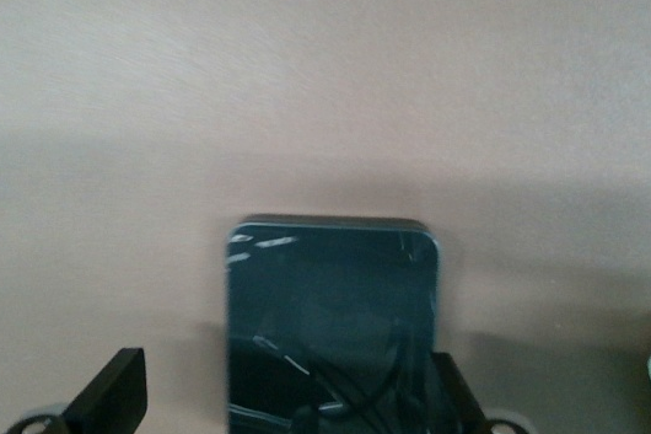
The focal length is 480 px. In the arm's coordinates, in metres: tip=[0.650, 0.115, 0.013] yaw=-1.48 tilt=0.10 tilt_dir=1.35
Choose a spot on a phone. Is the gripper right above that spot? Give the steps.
Phone: pixel (333, 293)
Going straight down, the gripper lands at: (292, 354)
Error right in the image ≈ 0.015 m
Error up in the image ≈ 0.023 m
Image right, in the arm's axes = (cos(yaw), sin(yaw)) = (cos(-1.48), sin(-1.48)) = (0.091, -0.996)
Image up, in the arm's axes = (-sin(yaw), cos(yaw)) = (0.996, 0.091)
Move = error right × image right + error up × image up = 0.015 × (0.091, -0.996) + 0.023 × (0.996, 0.091) = (0.024, -0.013) m
Goal = tip + move = (0.650, 0.115) + (0.024, -0.013) = (0.674, 0.102) m
Distance to move = √(0.024² + (-0.013)²) = 0.027 m
Lined up (within 0.02 m)? 0.027 ≥ 0.02, so no
